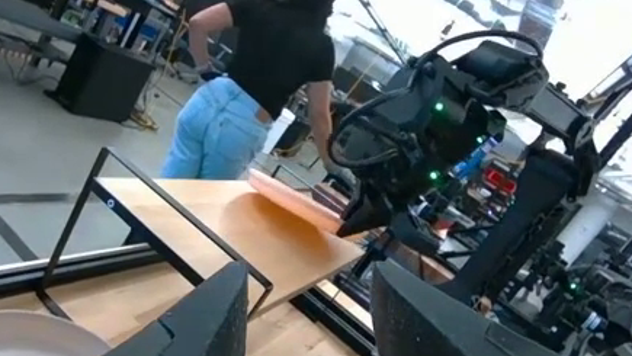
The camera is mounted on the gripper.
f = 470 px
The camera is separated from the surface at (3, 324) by 38 cm.
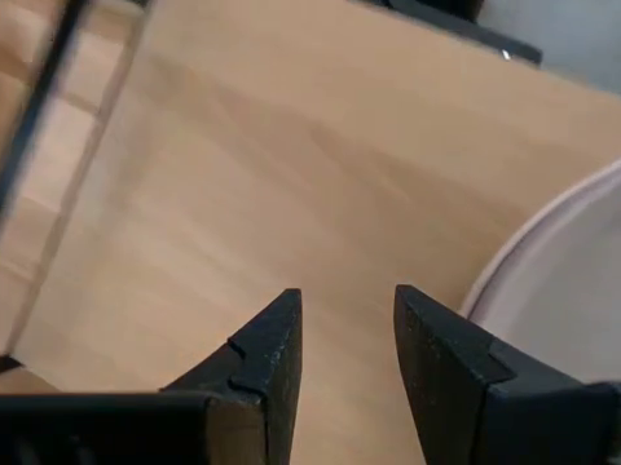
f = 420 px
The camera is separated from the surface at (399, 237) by 16 cm.
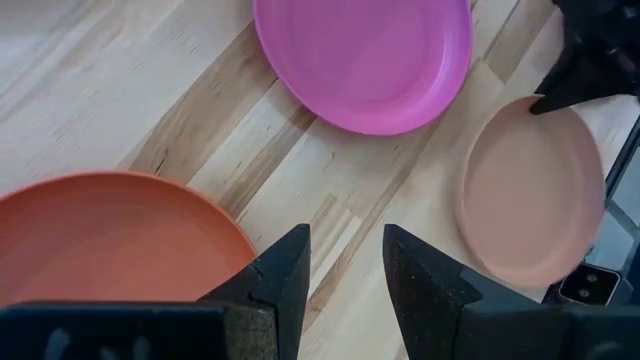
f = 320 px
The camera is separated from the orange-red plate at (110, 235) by 22 cm.
